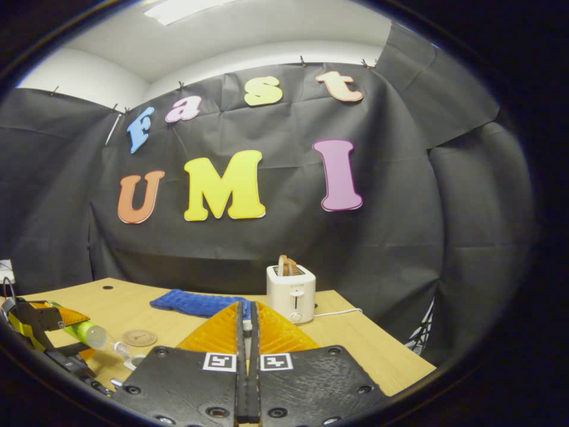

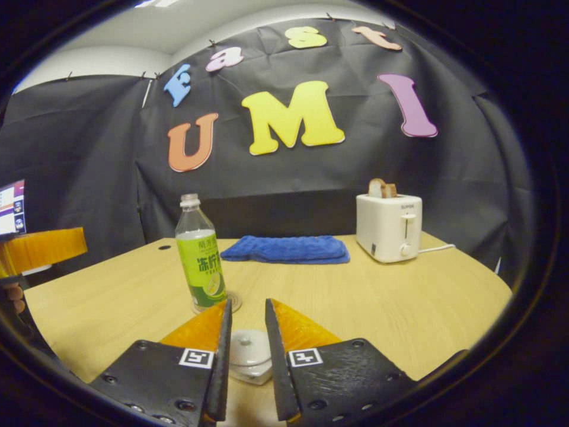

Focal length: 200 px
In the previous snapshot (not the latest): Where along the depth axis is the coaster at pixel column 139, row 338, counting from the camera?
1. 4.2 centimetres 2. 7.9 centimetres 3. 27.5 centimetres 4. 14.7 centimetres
3
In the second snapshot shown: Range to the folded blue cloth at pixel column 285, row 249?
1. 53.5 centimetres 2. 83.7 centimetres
1
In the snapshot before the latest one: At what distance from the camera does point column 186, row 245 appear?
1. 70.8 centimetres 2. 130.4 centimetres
1
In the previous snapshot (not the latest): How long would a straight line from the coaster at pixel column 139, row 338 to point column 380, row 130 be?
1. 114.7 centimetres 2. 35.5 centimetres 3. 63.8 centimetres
1
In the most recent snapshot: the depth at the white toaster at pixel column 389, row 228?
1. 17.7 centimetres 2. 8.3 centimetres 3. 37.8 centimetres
3
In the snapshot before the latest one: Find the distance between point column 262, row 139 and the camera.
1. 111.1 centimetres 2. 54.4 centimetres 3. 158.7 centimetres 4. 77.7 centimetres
4
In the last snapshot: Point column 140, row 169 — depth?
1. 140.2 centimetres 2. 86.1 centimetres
2
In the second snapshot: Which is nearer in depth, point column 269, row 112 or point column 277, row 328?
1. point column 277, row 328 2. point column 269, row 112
1
